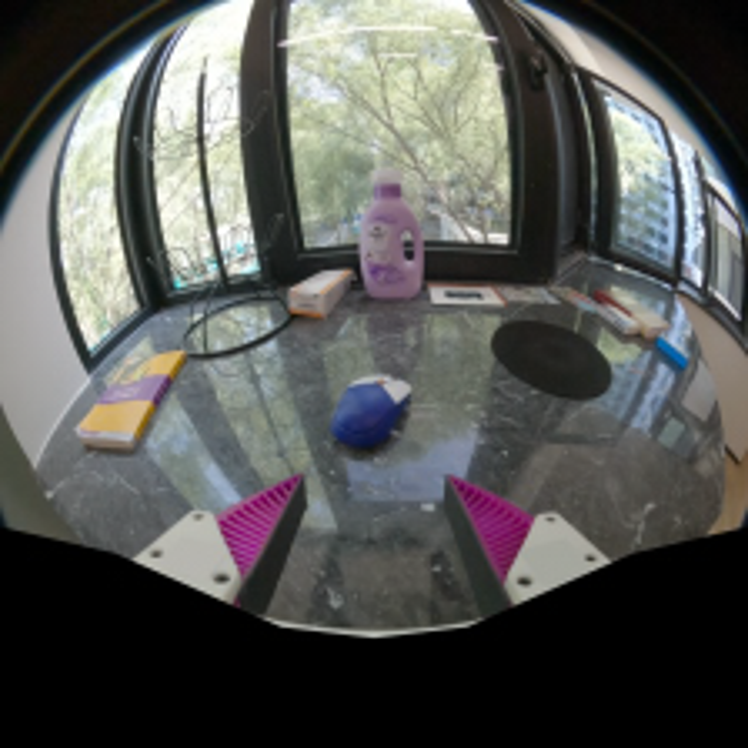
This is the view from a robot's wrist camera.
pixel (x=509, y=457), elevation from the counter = 0.0 centimeters
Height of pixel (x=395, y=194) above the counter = 22.0 centimeters
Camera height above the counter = 23.1 centimeters
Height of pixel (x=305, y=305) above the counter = 2.9 centimeters
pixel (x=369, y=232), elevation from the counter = 14.5 centimeters
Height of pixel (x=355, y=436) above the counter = 1.8 centimeters
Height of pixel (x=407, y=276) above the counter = 5.2 centimeters
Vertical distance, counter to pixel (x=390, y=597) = 0.0 centimeters
